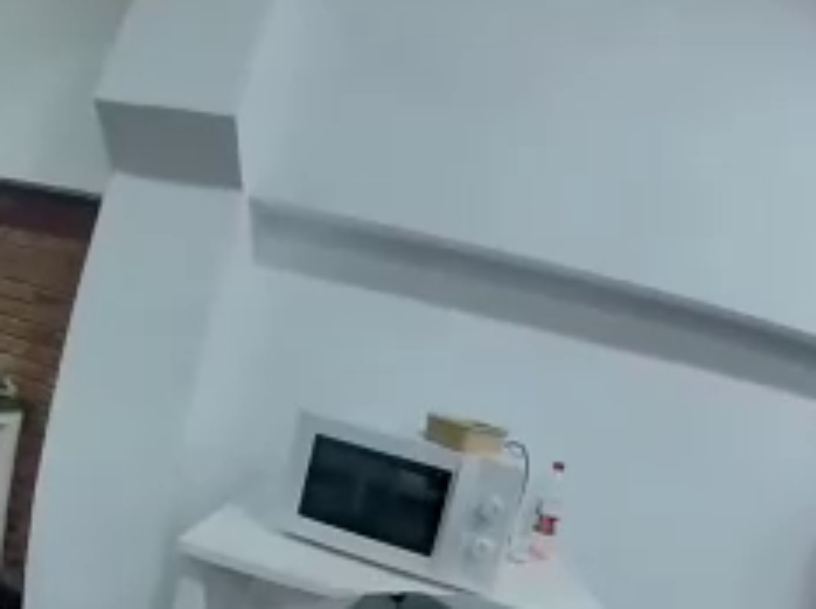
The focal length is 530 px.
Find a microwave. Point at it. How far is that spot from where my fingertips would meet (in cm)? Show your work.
Where the fingertips would meet: pixel (427, 584), depth ≈ 11.0 cm
Microwave: pixel (422, 509), depth ≈ 92.0 cm
Ahead = object depth - fingertip depth = 92.0 - 11.0 = 81.0 cm
Right of the fingertips ≈ 4.7 cm
Down from the fingertips ≈ 24.6 cm
Total distance = √(ahead² + right² + down²) = √(81.0² + 4.7² + 24.6²) = 84.8 cm
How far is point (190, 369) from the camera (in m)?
1.27
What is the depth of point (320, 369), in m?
1.44
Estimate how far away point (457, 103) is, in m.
1.31
